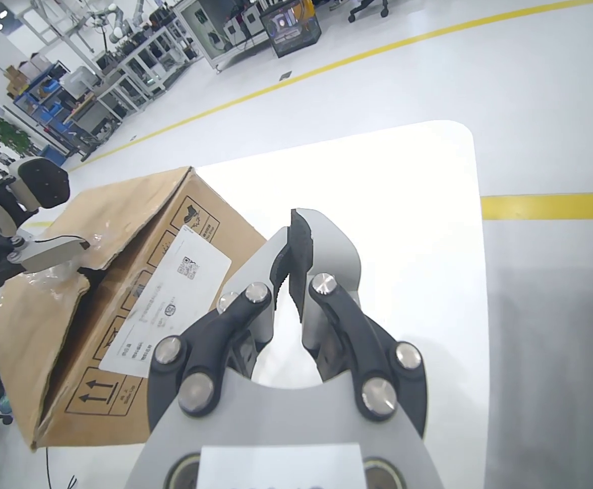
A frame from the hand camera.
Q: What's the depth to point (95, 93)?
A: 149.1 inches
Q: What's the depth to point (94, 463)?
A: 12.1 inches
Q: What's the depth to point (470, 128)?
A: 39.3 inches
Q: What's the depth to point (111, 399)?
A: 7.1 inches
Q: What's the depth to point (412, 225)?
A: 10.5 inches
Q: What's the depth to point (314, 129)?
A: 59.3 inches
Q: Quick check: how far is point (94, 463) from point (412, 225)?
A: 20.3 inches
